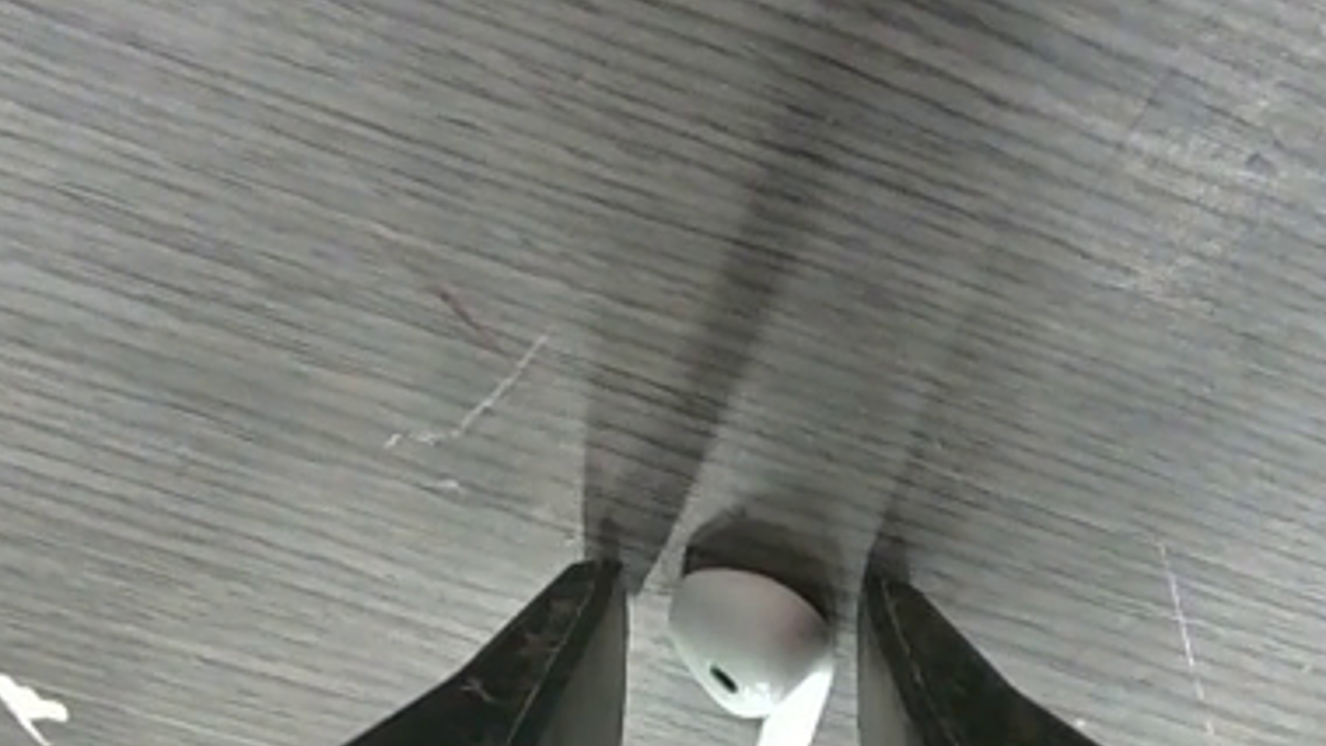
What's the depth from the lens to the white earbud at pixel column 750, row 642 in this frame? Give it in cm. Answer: 14
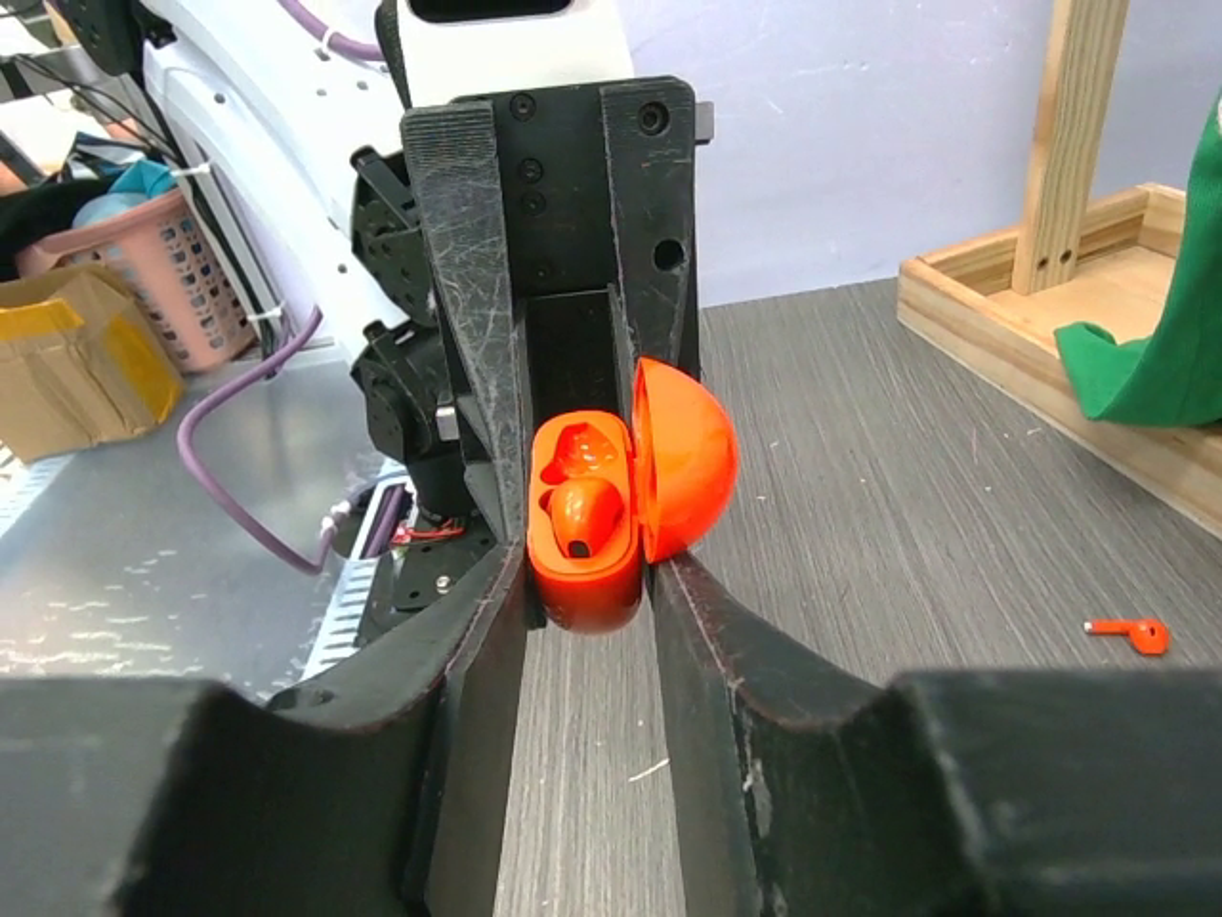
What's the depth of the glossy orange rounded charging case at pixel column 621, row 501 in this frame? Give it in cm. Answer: 14
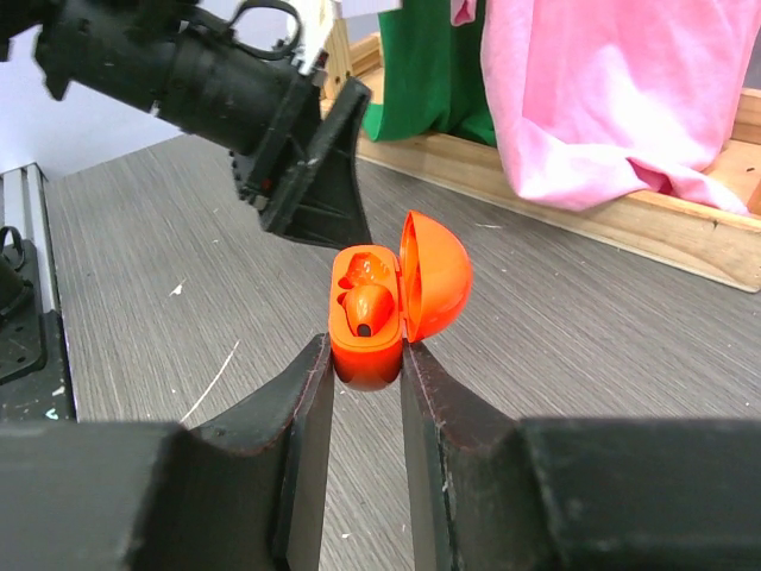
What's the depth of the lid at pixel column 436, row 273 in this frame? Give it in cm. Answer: 12
